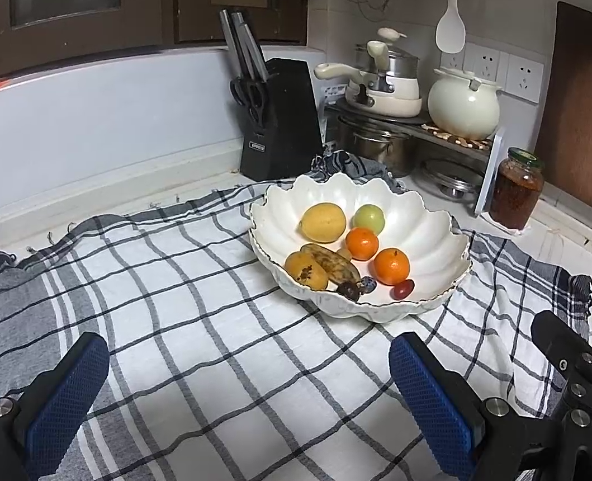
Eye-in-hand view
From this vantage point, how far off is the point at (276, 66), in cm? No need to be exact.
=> Roughly 57 cm.
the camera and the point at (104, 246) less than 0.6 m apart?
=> Yes.
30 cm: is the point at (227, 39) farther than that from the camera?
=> Yes.
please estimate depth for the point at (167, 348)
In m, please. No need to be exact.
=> 0.32 m, roughly.
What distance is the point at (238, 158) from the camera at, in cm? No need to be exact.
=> Estimated at 69 cm.
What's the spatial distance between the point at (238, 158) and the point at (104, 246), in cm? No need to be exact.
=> 35 cm
